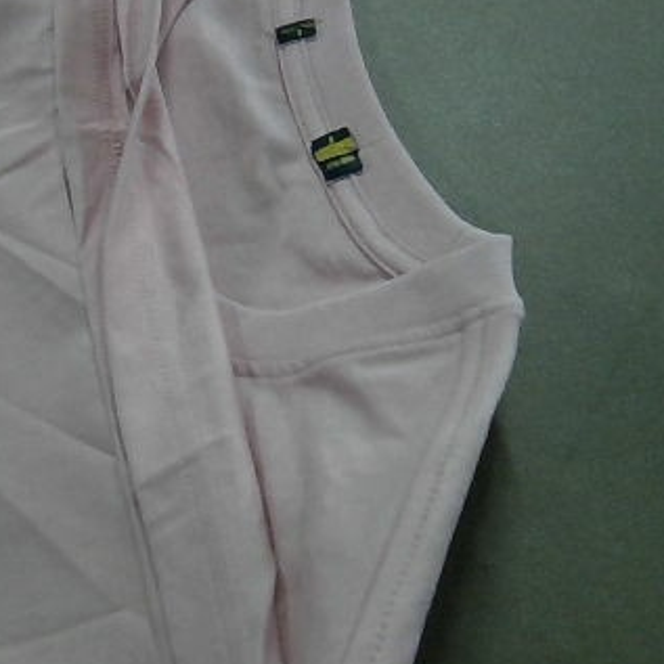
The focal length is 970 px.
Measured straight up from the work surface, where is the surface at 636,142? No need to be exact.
Its height is 0 centimeters.

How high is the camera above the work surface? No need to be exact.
It's 24 centimeters up.

